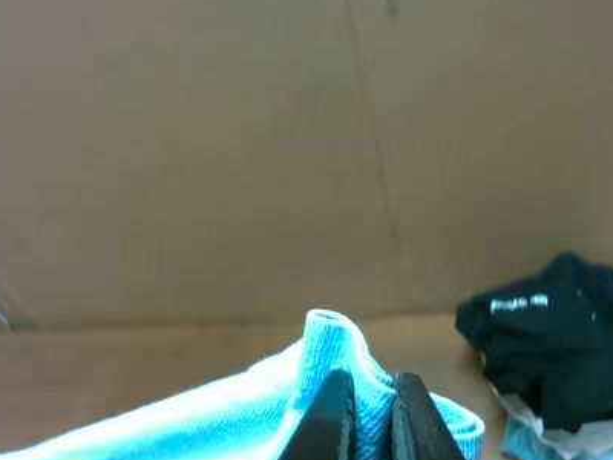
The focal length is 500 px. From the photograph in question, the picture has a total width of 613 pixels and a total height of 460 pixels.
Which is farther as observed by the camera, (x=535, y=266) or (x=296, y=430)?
(x=535, y=266)

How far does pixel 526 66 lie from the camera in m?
0.55

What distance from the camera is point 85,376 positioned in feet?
3.29

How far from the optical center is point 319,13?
1.854 ft

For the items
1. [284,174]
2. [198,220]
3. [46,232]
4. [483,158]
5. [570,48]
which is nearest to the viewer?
[570,48]

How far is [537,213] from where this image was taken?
68.9cm

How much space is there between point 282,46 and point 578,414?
0.55 m

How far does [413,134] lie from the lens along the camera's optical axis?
0.65 metres

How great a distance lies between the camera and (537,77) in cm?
56.0

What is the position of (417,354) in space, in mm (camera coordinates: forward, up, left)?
(814, -207, -186)

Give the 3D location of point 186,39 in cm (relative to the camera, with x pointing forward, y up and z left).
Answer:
(62.5, 23.4, 14.5)

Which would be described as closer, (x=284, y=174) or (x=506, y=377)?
(x=506, y=377)

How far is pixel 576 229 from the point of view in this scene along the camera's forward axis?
69.0cm

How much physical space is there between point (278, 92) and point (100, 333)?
71.2 centimetres

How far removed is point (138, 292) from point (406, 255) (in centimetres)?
52.2

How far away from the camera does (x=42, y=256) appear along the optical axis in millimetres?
977

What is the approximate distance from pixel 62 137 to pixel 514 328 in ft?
2.27

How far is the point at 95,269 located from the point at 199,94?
45.9cm

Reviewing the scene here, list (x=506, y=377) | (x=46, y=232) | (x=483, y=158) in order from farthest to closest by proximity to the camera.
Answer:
(x=46, y=232), (x=483, y=158), (x=506, y=377)

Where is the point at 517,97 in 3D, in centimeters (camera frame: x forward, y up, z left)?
(58.1, 16.4, -26.0)

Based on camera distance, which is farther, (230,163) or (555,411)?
(230,163)

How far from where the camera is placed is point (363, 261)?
821 millimetres

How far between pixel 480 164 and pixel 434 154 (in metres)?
0.07
